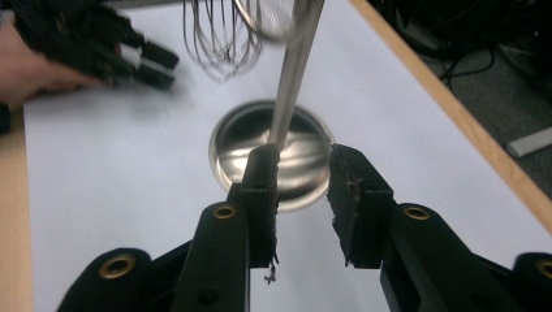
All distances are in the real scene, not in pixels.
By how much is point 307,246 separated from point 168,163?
0.17 m

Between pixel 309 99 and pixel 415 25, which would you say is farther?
pixel 415 25

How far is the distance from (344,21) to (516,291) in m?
0.48

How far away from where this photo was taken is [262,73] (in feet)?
1.26

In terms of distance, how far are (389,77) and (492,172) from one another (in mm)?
183

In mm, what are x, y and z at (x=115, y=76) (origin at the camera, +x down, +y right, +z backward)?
(-81, -163, -286)

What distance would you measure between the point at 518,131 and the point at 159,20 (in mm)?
1545

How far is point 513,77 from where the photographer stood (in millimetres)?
1463

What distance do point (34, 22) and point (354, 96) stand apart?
1.143 ft

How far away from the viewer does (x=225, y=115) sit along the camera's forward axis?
341 millimetres

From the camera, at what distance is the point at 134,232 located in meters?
0.27

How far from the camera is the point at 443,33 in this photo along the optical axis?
4.660 ft

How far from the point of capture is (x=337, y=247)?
0.927ft

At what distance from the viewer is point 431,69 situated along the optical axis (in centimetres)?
141.6

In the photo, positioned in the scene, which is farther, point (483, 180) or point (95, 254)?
point (483, 180)

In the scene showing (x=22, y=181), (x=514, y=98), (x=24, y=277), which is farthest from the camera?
(x=514, y=98)

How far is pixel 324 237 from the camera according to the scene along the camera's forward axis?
286mm

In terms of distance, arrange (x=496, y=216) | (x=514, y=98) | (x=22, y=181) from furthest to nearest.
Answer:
1. (x=514, y=98)
2. (x=496, y=216)
3. (x=22, y=181)

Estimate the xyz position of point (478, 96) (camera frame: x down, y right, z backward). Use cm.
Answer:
(-28.5, 98.2, -135.9)

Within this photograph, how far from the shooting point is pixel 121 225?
26.6 centimetres

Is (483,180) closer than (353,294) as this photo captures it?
No

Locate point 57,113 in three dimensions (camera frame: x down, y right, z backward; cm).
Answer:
(-4.7, -24.4, -31.5)

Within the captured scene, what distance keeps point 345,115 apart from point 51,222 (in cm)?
33.7
